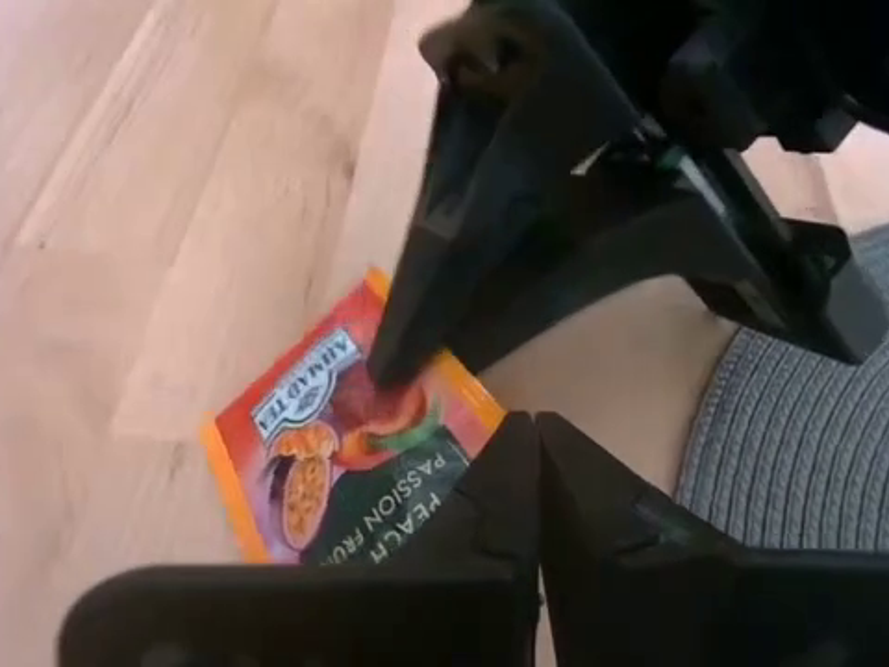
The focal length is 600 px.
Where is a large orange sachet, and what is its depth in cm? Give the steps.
Pixel: (339, 454)
Edge pixels: (241, 544), (447, 352)
Apparent span = sqrt((447 - 241)^2 + (544 - 352)^2) = 282 px
True span ≈ 6.5 cm
Distance = focal length * true span / apparent span = 600 * 6.5 / 282 = 13.8 cm
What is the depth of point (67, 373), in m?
0.157
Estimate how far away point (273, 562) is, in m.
0.130
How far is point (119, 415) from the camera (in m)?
0.153
